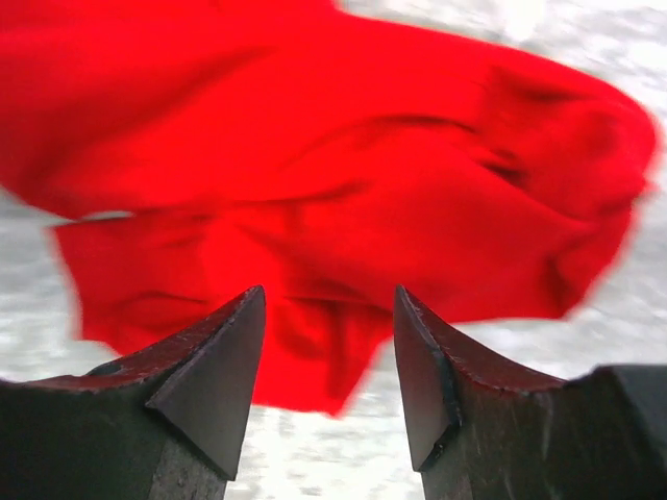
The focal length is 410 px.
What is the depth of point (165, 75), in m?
0.186
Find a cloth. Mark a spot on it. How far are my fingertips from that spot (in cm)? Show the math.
Where the fingertips would meet: pixel (327, 298), depth ≈ 14.9 cm
Cloth: pixel (327, 156), depth ≈ 19.8 cm
Forward = object depth − fingertip depth = 19.8 − 14.9 = 4.9 cm
Right of the fingertips ≈ -0.1 cm
Down from the fingertips ≈ -6.3 cm
Total distance = √(forward² + right² + down²) = √(4.9² + (-0.1)² + (-6.3)²) = 8.0 cm
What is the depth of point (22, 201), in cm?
21.6
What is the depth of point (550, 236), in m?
0.196
